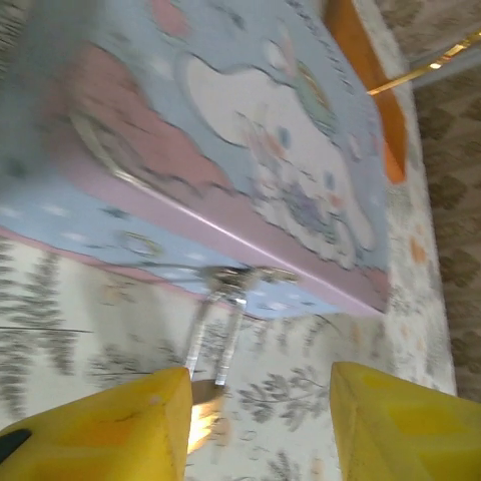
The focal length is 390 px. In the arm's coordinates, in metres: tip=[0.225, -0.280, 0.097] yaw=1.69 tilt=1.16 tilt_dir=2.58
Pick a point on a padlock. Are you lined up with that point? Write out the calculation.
Padlock: pixel (206, 415)
Spot straight below the gripper: (76, 383)
Error right in the image ≈ 0.047 m
Error up in the image ≈ -0.013 m
Image right, in the arm's axes = (cos(yaw), sin(yaw)) = (cos(1.69), sin(1.69)) = (-0.119, 0.993)
Image up, in the arm's axes = (-sin(yaw), cos(yaw)) = (-0.993, -0.119)
Move = error right × image right + error up × image up = 0.047 × (-0.119, 0.993) + (-0.013) × (-0.993, -0.119) = (0.007, 0.048) m
New position = tip + move = (0.225, -0.280) + (0.007, 0.048) = (0.232, -0.232) m
Length of the move = √(0.007² + 0.048²) = 0.049 m
Lined up (within 0.02 m)? 0.049 ≥ 0.02, so no
